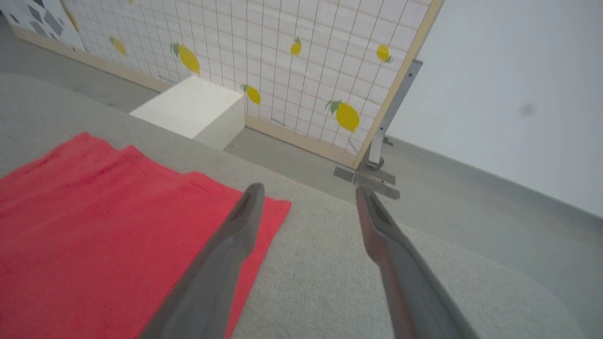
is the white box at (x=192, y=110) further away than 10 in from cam Yep.
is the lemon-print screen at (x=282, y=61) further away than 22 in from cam Yep.
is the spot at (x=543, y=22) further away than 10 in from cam Yep.
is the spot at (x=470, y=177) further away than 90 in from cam Nope.
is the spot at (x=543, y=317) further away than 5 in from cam Yep.
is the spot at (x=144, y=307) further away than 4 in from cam Yep.
